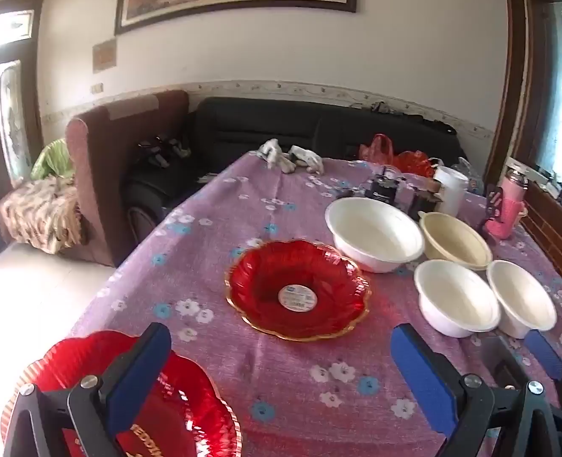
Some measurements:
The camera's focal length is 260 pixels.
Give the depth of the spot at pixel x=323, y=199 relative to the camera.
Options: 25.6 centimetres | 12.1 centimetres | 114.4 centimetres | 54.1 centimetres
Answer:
54.1 centimetres
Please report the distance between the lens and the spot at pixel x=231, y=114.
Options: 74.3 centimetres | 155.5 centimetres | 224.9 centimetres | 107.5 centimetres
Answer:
155.5 centimetres
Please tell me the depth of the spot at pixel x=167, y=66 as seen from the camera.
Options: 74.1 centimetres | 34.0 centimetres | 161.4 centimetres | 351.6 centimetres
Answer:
161.4 centimetres
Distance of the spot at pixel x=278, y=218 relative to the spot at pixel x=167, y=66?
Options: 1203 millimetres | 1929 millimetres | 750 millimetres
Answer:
1929 millimetres
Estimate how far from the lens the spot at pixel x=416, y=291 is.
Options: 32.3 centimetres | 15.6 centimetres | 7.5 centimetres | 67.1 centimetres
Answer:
32.3 centimetres
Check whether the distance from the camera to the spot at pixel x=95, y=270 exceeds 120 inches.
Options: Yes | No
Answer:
No
